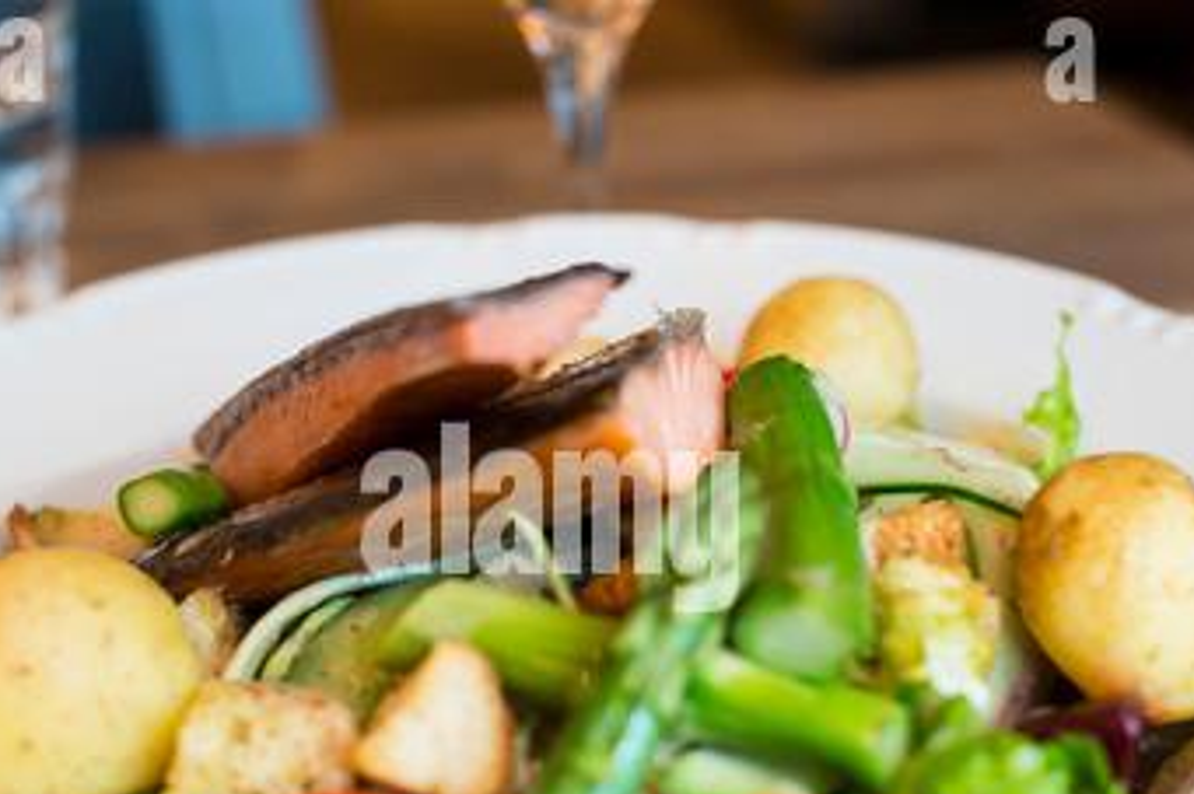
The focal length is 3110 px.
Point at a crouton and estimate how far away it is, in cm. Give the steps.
Location: (253, 753)
Opposite edges: (162, 792), (351, 718)
Apparent size = √((351 - 162)² + (792 - 718)²) = 203 px
Real size ≈ 3.0 cm
Depth = focal length × real size / apparent size = 3110 × 3.0 / 203 = 46.0 cm
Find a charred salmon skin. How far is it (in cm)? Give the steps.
Location: (540, 424)
Opposite edges: (169, 585), (723, 383)
Apparent size = √((723 - 169)² + (585 - 383)²) = 590 px
Real size ≈ 9.1 cm
Depth = focal length × real size / apparent size = 3110 × 9.1 / 590 = 48.0 cm
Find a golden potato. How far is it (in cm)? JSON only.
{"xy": [33, 687], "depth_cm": 46.3}
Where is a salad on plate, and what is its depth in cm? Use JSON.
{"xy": [586, 662], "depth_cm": 46.4}
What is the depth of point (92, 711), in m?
0.466
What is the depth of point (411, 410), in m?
0.486
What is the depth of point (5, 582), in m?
0.470
